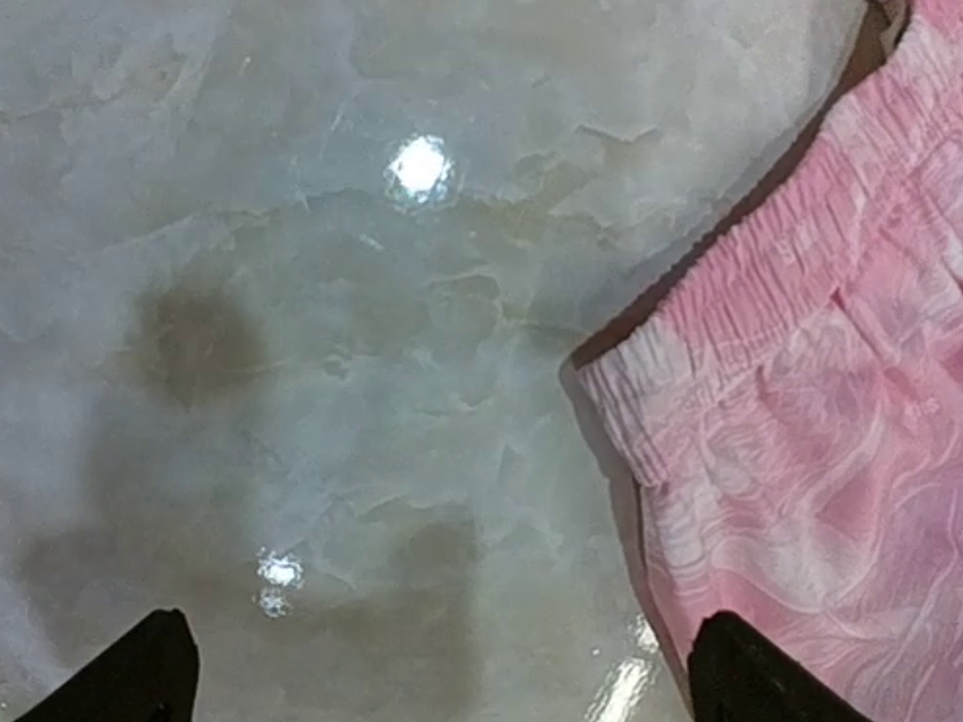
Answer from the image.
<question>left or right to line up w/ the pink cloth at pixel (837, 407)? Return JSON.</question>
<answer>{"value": "right"}</answer>
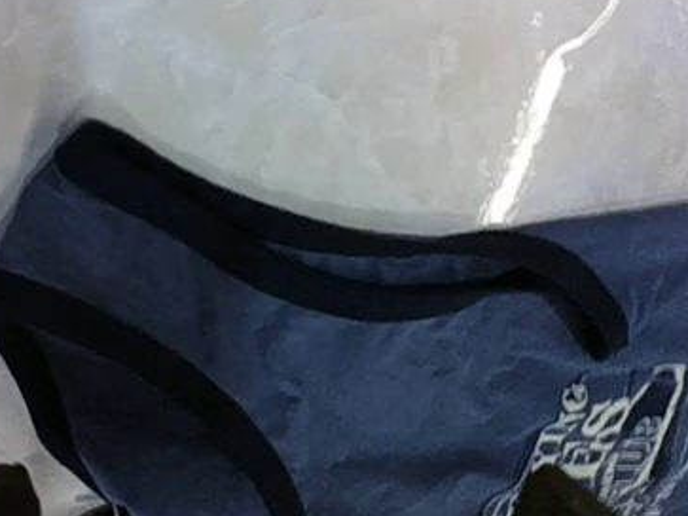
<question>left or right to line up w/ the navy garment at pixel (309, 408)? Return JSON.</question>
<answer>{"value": "right"}</answer>
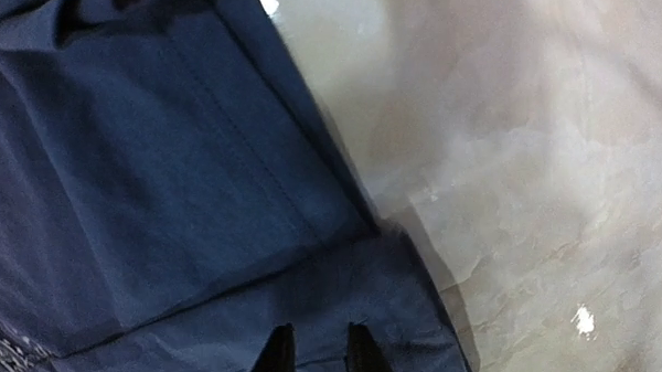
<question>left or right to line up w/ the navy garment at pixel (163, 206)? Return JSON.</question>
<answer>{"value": "left"}</answer>
